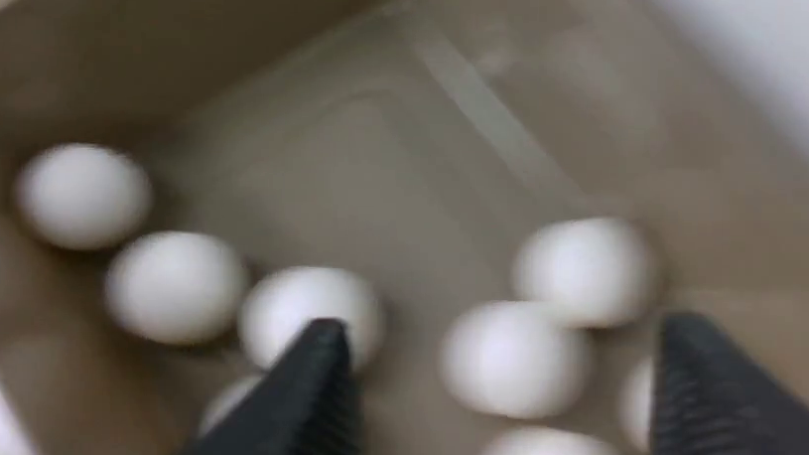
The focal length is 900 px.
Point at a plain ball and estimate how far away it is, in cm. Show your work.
Pixel: (179, 280)
Edge pixels: (178, 231), (178, 344)
Span in pixels = 344 - 231 = 113 px
Actual span: about 4.1 cm
Depth = focal length * actual span / span in pixels = 900 * 4.1 / 113 = 32.7 cm
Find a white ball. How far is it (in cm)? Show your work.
Pixel: (82, 189)
Edge pixels: (16, 197), (151, 197)
Span in pixels = 151 - 16 = 135 px
Actual span: about 4.8 cm
Depth = focal length * actual span / span in pixels = 900 * 4.8 / 135 = 32.0 cm
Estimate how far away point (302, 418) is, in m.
0.09
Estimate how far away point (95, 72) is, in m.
0.32
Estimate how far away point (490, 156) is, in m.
0.37
